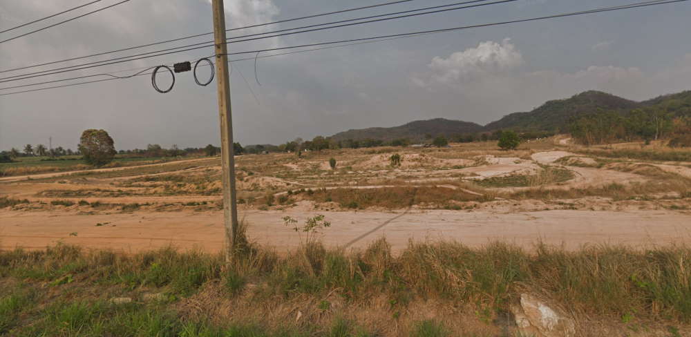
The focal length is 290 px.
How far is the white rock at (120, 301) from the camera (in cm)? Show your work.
Edges: (110, 301), (132, 299)
Physical span ≈ 41.0 cm
Apparent span = √((132 - 110)² + (301 - 299)²) = 22 px
Depth = focal length · physical span / apparent span = 290 · 41.0 / 22 = 540.5 cm
